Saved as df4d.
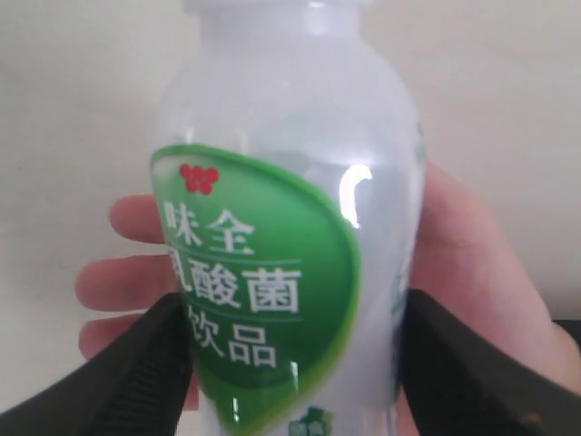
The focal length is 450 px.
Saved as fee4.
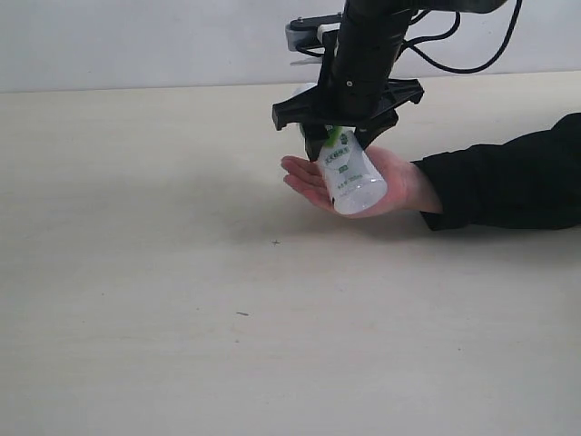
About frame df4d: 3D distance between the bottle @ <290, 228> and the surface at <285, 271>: 0.3 in
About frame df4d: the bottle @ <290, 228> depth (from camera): 3.2 in
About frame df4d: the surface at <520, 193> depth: 8.6 in
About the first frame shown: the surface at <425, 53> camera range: 8.5 in
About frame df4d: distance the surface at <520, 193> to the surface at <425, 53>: 3.2 in
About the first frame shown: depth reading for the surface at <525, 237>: 8.7 in
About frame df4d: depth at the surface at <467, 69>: 8.5 in
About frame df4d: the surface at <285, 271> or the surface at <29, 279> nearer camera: The surface at <285, 271>
